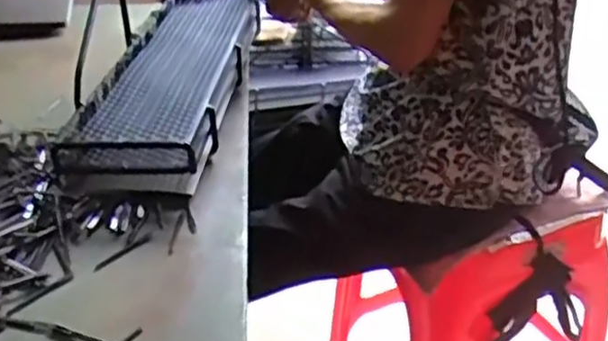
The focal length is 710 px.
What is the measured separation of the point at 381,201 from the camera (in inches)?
34.63

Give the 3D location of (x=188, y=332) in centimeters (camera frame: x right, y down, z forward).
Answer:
(-9.5, 13.4, 59.5)

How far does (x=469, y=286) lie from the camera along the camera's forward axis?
948 mm

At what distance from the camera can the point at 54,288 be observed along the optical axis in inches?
25.65

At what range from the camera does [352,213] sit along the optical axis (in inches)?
35.07

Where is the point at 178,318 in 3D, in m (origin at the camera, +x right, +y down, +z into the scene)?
(-0.106, 0.125, 0.612)

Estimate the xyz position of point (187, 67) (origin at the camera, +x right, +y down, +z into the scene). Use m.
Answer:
(-0.156, -0.138, 0.964)

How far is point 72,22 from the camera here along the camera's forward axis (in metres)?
1.311

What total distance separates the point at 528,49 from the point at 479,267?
294 millimetres

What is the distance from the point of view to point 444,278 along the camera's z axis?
0.938m

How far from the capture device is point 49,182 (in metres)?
0.787

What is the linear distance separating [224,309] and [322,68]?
168.1 cm

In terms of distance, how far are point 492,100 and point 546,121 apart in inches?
3.38

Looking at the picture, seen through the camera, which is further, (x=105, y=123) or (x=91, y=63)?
(x=91, y=63)

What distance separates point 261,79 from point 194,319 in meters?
1.665

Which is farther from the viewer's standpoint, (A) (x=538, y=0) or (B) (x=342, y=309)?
(B) (x=342, y=309)

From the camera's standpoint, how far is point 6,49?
1.188 meters

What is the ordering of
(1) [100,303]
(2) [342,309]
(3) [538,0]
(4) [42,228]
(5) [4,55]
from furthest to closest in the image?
(2) [342,309]
(5) [4,55]
(3) [538,0]
(4) [42,228]
(1) [100,303]

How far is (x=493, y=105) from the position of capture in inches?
33.12

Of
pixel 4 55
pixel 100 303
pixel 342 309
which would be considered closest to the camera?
pixel 100 303

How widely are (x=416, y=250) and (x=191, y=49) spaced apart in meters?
0.424

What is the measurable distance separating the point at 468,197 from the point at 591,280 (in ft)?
0.976

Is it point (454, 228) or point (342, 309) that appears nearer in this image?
point (454, 228)
